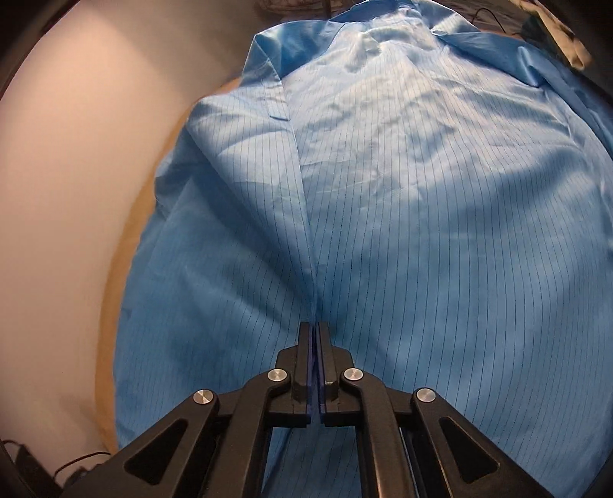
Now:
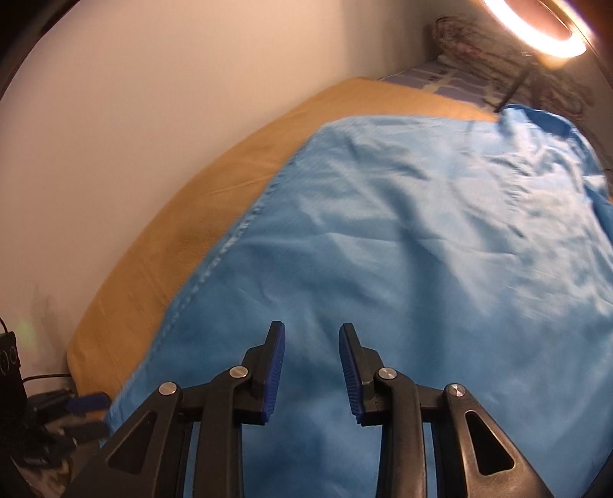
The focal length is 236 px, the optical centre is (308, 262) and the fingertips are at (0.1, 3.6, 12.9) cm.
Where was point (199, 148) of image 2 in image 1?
[106, 239]
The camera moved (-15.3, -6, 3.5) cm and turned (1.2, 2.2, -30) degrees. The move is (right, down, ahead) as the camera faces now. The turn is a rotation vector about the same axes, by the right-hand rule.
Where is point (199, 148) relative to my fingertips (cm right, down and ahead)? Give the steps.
In image 1: (106, 239)
Lens distortion: too large to triangulate
Depth ≈ 25.8 cm
Right of the camera ≈ -14.3 cm
Down from the camera ≈ -14.9 cm
From the fingertips = (right, down, depth) - fingertips = (-14.3, -14.9, 25.8) - (0.1, 3.6, 12.9) = (-14.4, -18.5, 12.9) cm
Between the fingers? no
